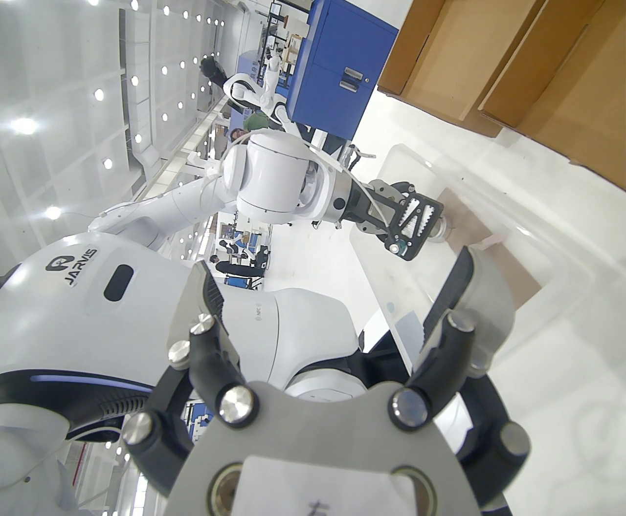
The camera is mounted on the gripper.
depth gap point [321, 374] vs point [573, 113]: 22.6 cm.
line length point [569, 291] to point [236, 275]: 409.6 cm.
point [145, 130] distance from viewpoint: 423.5 cm.
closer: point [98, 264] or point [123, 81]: Point [98, 264].
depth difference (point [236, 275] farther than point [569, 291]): 368.5 cm.
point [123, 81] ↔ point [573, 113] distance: 560.9 cm.
